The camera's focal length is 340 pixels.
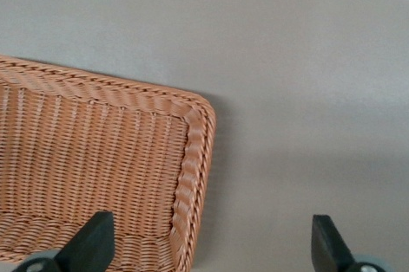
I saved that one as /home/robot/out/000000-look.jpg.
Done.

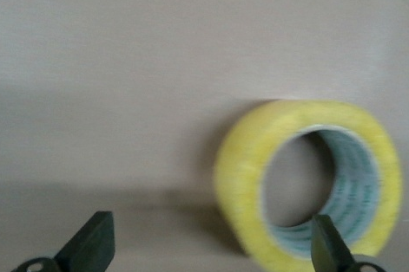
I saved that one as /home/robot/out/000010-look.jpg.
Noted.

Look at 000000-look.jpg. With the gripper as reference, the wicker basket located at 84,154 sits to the left.
